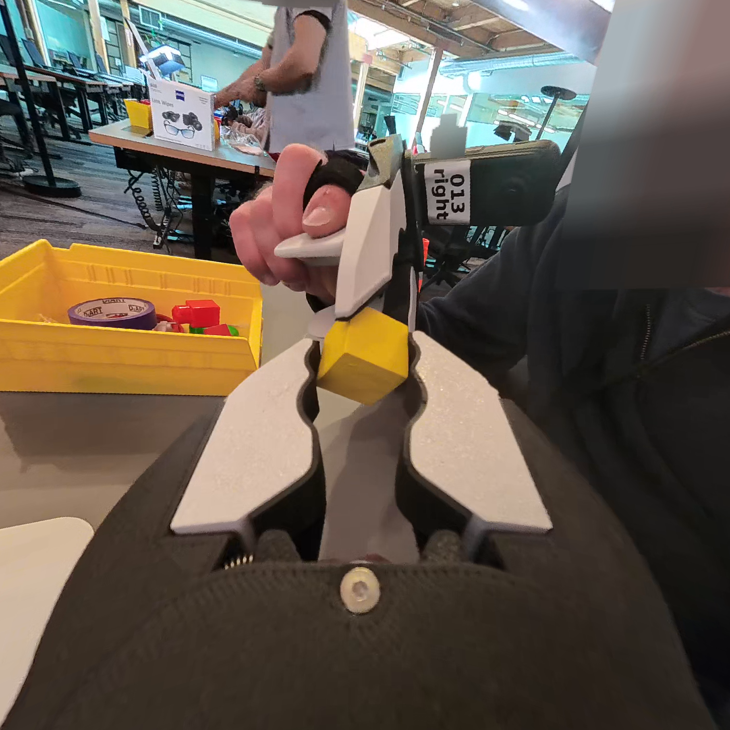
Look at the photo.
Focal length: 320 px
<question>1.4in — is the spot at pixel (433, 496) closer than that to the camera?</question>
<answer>No</answer>
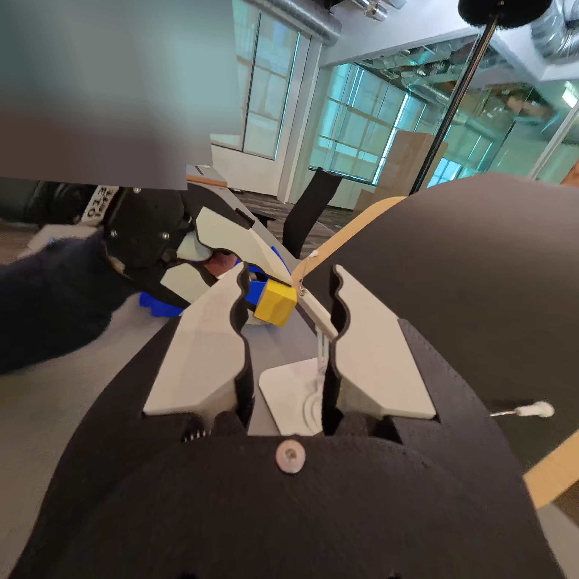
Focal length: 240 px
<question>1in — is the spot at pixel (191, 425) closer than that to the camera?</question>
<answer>No</answer>
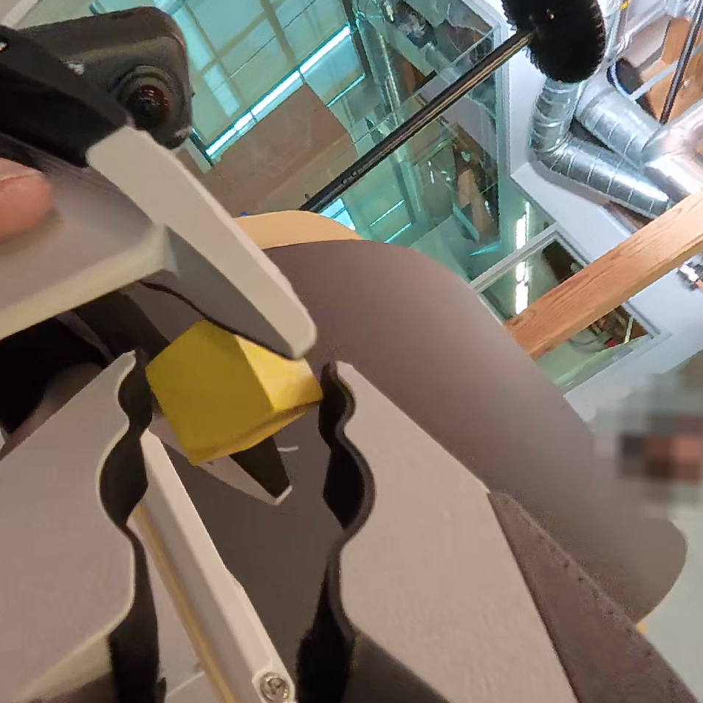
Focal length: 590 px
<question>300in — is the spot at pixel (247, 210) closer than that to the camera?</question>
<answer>Yes</answer>
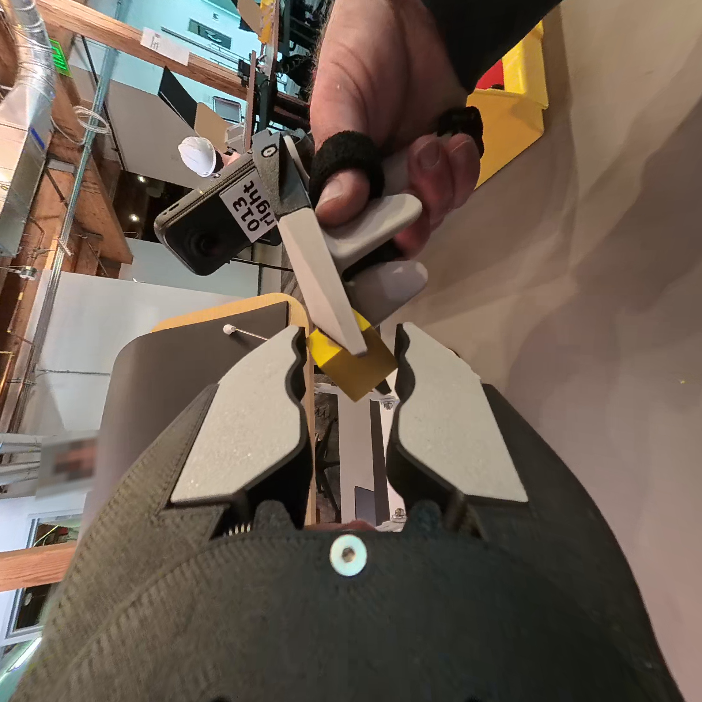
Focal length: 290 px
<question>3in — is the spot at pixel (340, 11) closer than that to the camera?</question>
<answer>No</answer>
